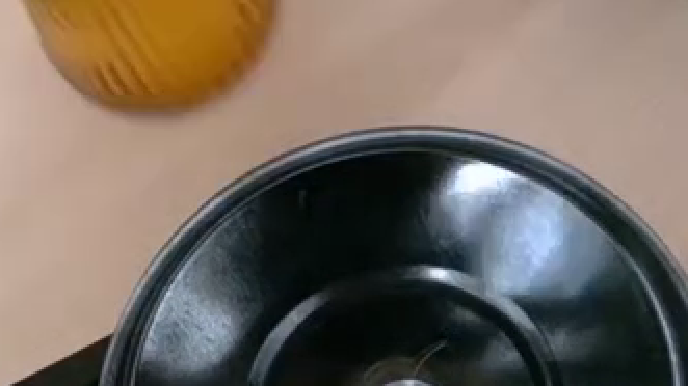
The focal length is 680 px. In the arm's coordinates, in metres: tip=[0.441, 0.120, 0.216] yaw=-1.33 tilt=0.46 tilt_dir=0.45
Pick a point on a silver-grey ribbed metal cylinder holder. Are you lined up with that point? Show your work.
Silver-grey ribbed metal cylinder holder: pixel (404, 384)
Spot straight below the gripper: (398, 360)
Error right in the image ≈ 0.002 m
Error up in the image ≈ 0.000 m
Image right, in the arm's axes = (cos(yaw), sin(yaw)) = (cos(-1.33), sin(-1.33)) = (0.238, -0.971)
Image up, in the arm's axes = (-sin(yaw), cos(yaw)) = (0.971, 0.238)
Move = error right * image right + error up * image up = 0.002 * (0.238, -0.971) + 0.000 * (0.971, 0.238) = (0.000, -0.002) m
New position = tip + move = (0.441, 0.120) + (0.000, -0.002) = (0.441, 0.118) m
Length of the move = sqrt(0.000^2 + (-0.002)^2) = 0.002 m
Lined up (within 0.02 m)? 0.002 < 0.02, so yes
